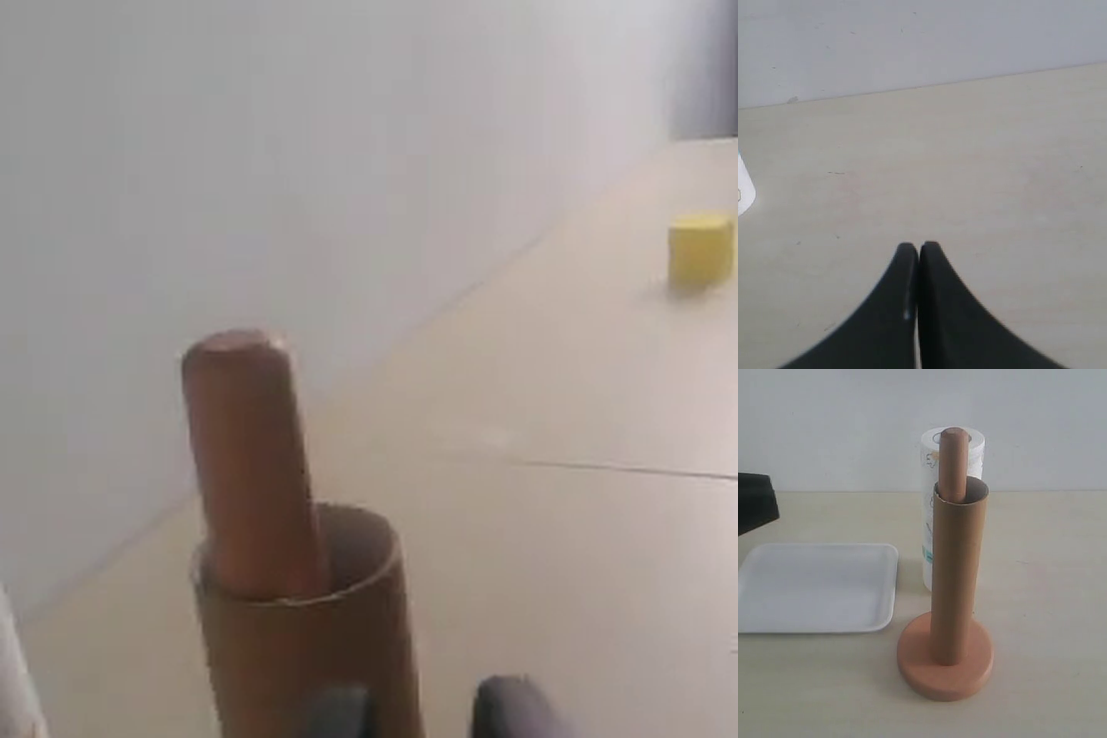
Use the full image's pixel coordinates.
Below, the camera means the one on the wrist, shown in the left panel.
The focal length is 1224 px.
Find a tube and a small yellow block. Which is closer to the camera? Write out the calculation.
Tube: at (315, 626), depth: about 26.9 cm
Small yellow block: at (698, 247), depth: about 139.5 cm
Depths: 26.9 < 139.5
Closer to the camera: tube
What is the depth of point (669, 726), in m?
0.648
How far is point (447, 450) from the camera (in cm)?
103.4
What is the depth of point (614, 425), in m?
1.037
